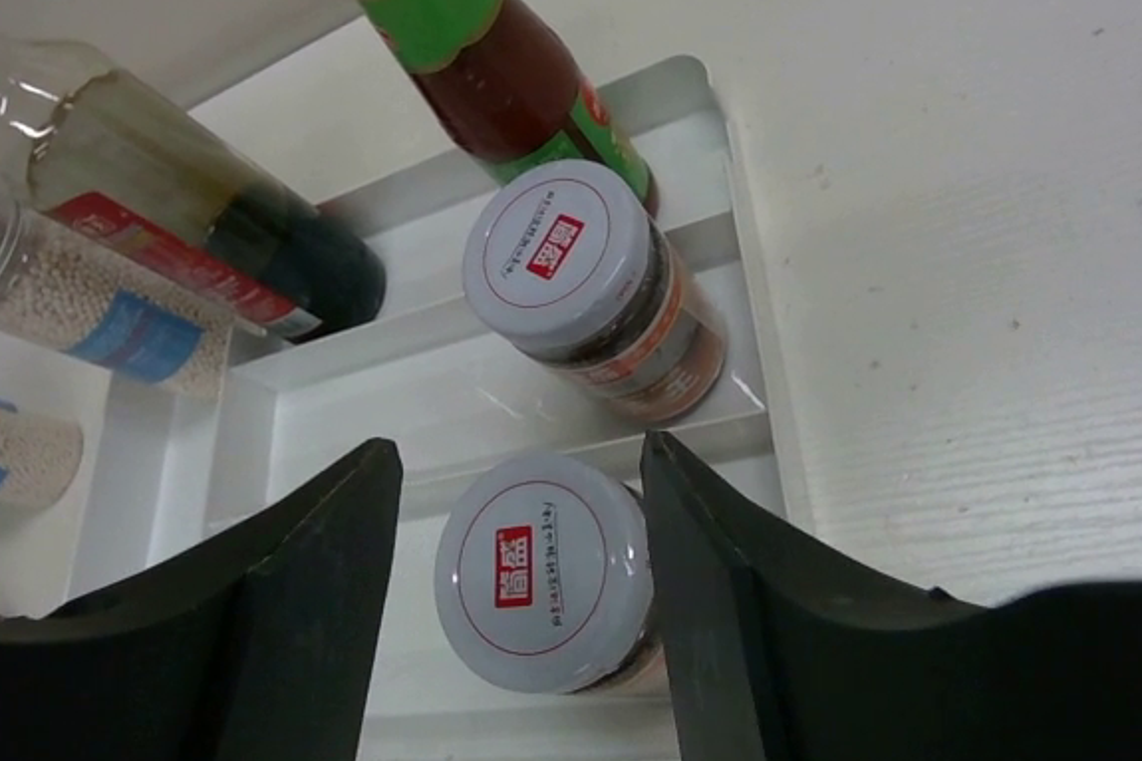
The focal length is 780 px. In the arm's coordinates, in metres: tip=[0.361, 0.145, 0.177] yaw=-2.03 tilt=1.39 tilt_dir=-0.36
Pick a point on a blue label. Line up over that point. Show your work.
Blue label: pixel (142, 342)
Spot straight below the gripper: (758, 588)
Error right in the picture ≈ -0.266 m
Error up in the picture ≈ 0.135 m
Picture right, in the arm's axes = (cos(yaw), sin(yaw)) = (cos(-2.03), sin(-2.03)) = (-0.443, -0.896)
Picture up, in the arm's axes = (-sin(yaw), cos(yaw)) = (0.896, -0.443)
Move = error right × picture right + error up × picture up = -0.266 × (-0.443, -0.896) + 0.135 × (0.896, -0.443) = (0.239, 0.179) m
Target = tip + move = (0.361, 0.145) + (0.239, 0.179) = (0.600, 0.324) m
Distance to move = √(0.239² + 0.179²) = 0.299 m
Already lined up (within 0.02 m)? 0.299 ≥ 0.02, so no
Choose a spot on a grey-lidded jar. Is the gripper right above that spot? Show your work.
Grey-lidded jar: pixel (0, 265)
Spot straight below the gripper: (758, 588)
Error right in the picture ≈ -0.261 m
Error up in the picture ≈ 0.137 m
Picture right, in the arm's axes = (cos(yaw), sin(yaw)) = (cos(-2.03), sin(-2.03)) = (-0.443, -0.896)
Picture up, in the arm's axes = (-sin(yaw), cos(yaw)) = (0.896, -0.443)
Move = error right × picture right + error up × picture up = -0.261 × (-0.443, -0.896) + 0.137 × (0.896, -0.443) = (0.238, 0.173) m
Target = tip + move = (0.361, 0.145) + (0.238, 0.173) = (0.599, 0.318) m
Distance to move = √(0.238² + 0.173²) = 0.294 m
Lined up (within 0.02 m)? 0.294 ≥ 0.02, so no
